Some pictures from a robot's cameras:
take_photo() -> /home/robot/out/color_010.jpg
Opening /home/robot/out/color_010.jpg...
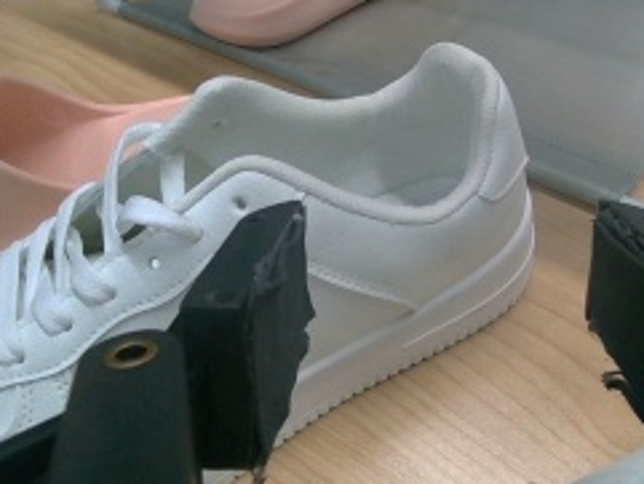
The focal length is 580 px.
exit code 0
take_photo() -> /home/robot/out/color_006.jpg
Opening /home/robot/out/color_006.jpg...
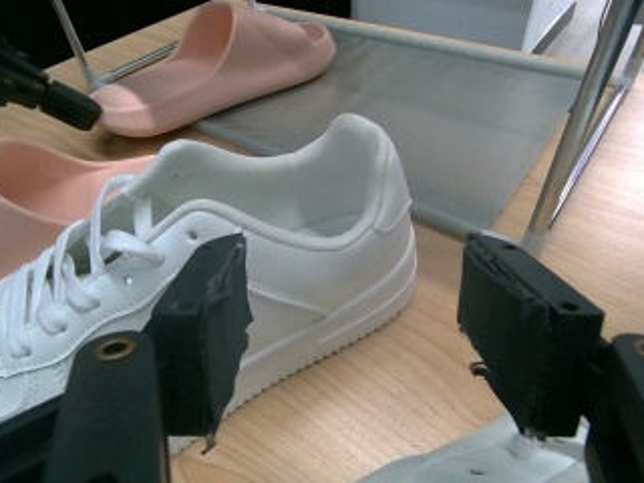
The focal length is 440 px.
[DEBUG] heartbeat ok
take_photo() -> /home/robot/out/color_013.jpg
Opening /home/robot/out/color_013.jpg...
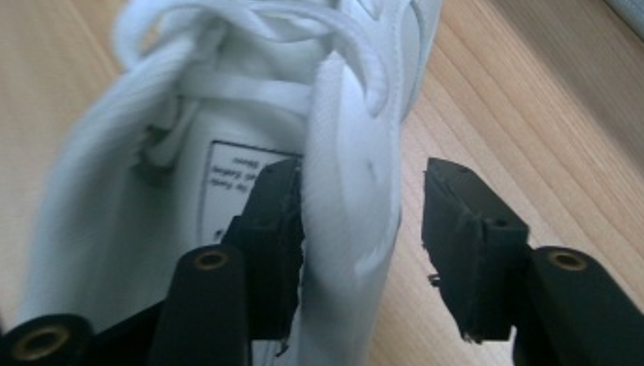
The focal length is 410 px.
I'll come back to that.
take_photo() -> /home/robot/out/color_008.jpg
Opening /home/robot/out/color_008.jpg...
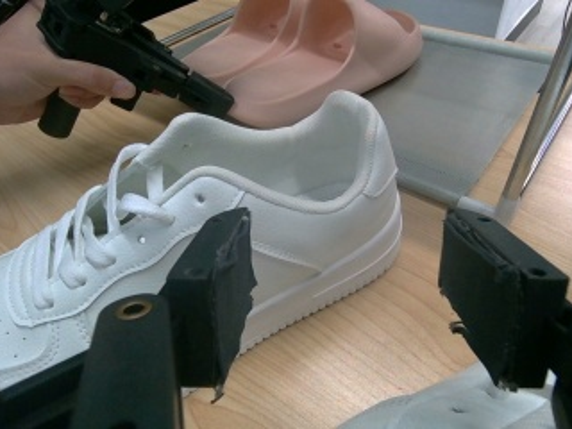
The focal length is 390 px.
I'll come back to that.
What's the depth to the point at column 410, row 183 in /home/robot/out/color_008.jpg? ~0.288 m
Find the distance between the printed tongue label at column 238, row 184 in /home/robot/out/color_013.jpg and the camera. ~0.099 m
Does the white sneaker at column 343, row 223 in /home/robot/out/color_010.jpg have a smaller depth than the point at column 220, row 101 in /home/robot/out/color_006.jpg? yes
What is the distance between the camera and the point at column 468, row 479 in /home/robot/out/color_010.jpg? ~0.202 m
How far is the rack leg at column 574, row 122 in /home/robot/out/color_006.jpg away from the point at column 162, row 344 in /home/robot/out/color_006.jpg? ~0.204 m
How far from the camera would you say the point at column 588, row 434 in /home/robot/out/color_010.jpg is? ~0.203 m
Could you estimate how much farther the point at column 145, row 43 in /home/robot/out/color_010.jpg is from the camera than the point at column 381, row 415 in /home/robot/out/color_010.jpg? ~0.232 m
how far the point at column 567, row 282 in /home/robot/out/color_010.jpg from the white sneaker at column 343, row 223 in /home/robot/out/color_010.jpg ~0.125 m
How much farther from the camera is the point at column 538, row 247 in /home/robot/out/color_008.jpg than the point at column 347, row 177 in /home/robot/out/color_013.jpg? 0.157 m
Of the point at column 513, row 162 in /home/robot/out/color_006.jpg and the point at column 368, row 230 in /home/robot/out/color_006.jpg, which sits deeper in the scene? the point at column 513, row 162 in /home/robot/out/color_006.jpg
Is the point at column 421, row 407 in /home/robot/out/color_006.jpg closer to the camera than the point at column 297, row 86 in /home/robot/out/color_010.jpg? yes
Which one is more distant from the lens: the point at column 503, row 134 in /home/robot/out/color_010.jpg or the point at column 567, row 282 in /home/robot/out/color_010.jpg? the point at column 567, row 282 in /home/robot/out/color_010.jpg
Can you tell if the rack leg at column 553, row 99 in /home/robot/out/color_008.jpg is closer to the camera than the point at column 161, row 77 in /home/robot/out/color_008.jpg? yes
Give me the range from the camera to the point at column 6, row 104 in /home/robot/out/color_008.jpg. ~0.298 m
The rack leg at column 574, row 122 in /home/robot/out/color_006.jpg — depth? ~0.200 m
